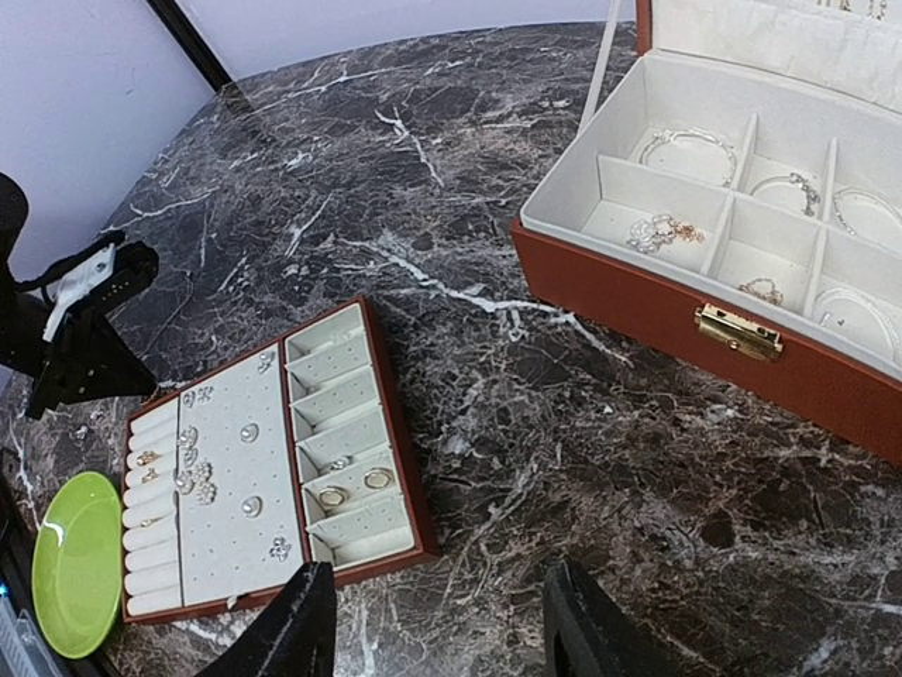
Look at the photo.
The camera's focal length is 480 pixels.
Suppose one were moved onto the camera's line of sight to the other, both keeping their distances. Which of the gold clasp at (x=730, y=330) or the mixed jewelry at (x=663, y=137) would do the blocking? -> the gold clasp
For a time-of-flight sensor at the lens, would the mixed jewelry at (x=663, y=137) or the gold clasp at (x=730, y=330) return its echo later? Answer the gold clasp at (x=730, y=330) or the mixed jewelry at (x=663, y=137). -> the mixed jewelry
